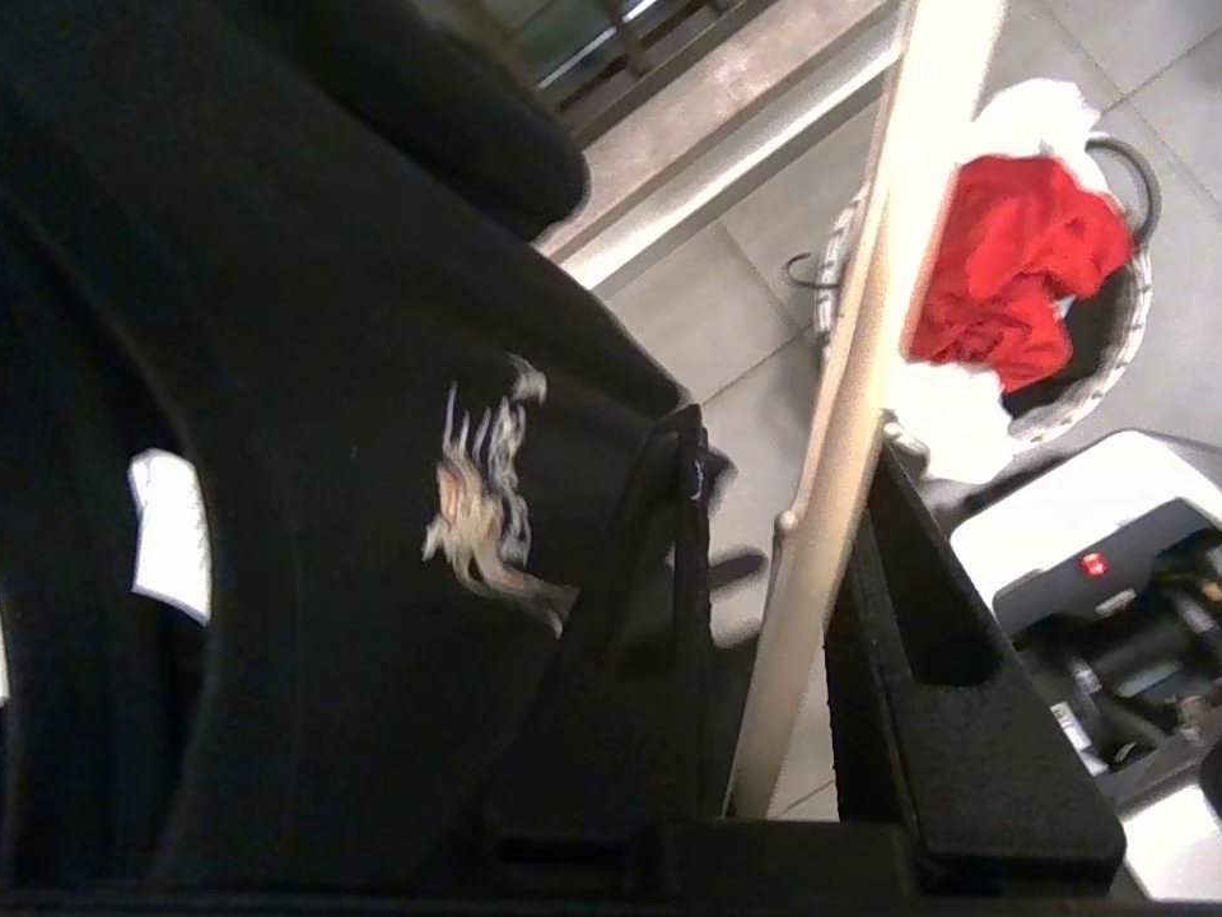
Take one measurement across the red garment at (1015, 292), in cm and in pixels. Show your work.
True size ≈ 21.4 cm
Edges: (989, 365), (1062, 165)
Apparent size = √((1062 - 989)² + (365 - 165)²) = 213 px
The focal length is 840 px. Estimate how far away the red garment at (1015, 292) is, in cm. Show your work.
Depth = focal length · true size / apparent size = 840 · 21.4 / 213 = 84.4 cm
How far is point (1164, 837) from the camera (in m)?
0.434
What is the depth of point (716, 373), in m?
1.331
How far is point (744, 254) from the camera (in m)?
1.321
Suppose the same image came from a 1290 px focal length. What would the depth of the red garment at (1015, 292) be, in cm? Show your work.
Depth = focal length · true size / apparent size = 1290 · 21.4 / 213 = 129.6 cm
